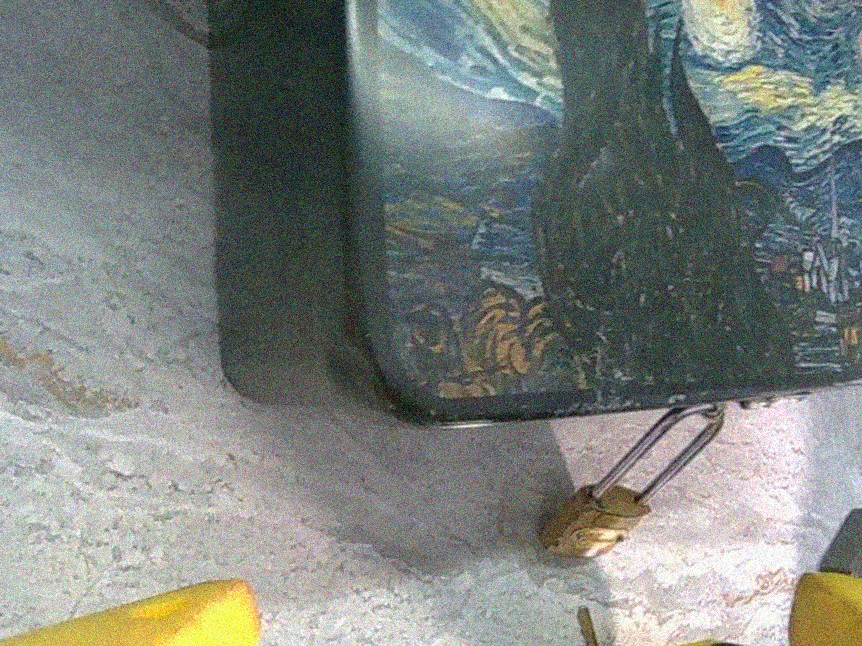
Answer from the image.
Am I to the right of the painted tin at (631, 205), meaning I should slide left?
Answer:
No.
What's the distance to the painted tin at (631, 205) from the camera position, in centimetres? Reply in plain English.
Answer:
The picture puts the painted tin at (631, 205) at a depth of 11.8 centimeters.
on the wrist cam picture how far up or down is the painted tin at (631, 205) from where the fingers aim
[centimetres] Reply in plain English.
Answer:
In the tool frame, the up-or-down offset from the tool line to the painted tin at (631, 205) is 5.0 centimeters up.
